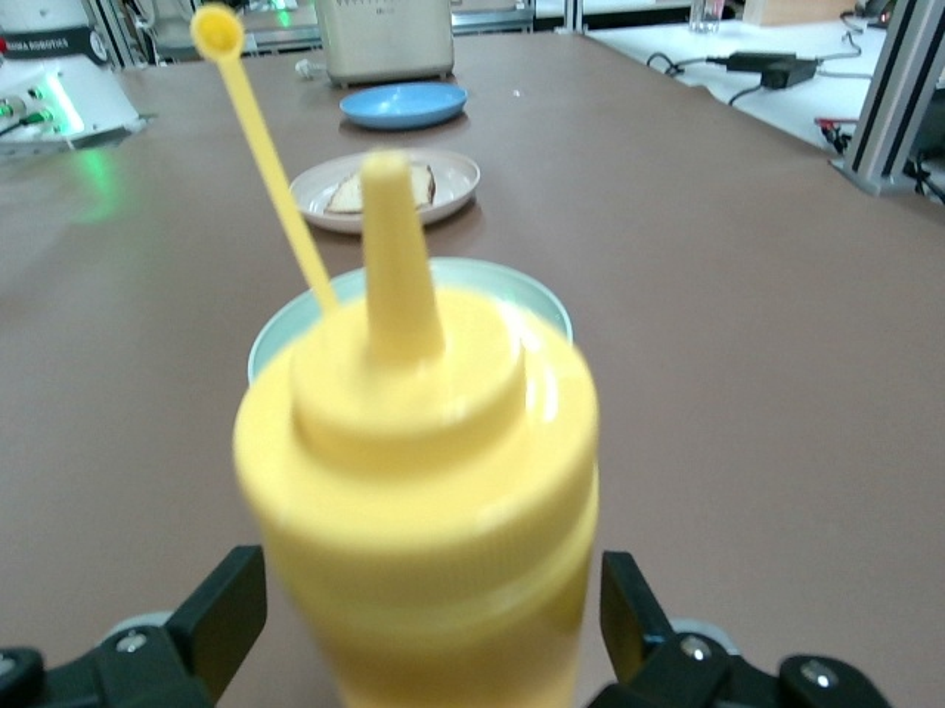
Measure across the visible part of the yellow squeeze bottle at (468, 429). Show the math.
Actual size ≈ 5.6 cm
Edge pixels: (235, 429), (597, 429)
Size in the image = 597 - 235 = 362 px
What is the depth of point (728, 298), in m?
0.417
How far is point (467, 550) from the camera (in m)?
0.074
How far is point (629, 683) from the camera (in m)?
0.094
